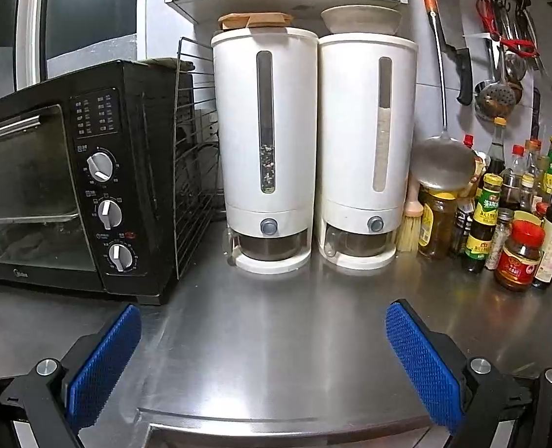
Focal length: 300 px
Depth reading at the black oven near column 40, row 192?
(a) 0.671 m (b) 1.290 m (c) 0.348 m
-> (c)
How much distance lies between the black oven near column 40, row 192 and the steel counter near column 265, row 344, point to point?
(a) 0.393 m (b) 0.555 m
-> (a)
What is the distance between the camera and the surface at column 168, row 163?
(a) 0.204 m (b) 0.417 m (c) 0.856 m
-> (b)
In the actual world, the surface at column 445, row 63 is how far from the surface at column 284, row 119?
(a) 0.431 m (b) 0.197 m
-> (a)
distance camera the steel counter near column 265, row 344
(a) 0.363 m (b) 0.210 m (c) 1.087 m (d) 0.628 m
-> (a)
